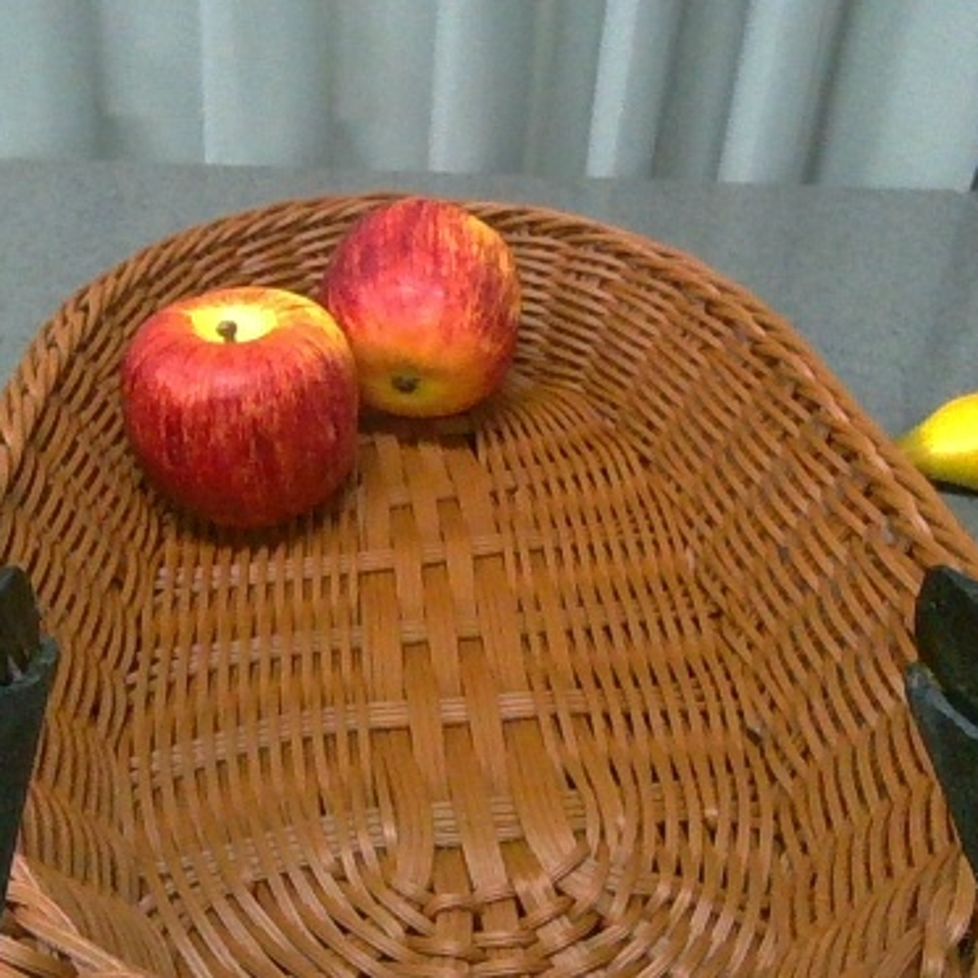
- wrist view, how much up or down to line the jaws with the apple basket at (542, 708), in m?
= 0.138 down
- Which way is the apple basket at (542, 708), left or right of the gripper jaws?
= right
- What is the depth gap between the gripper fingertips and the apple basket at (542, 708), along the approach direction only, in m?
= 0.107
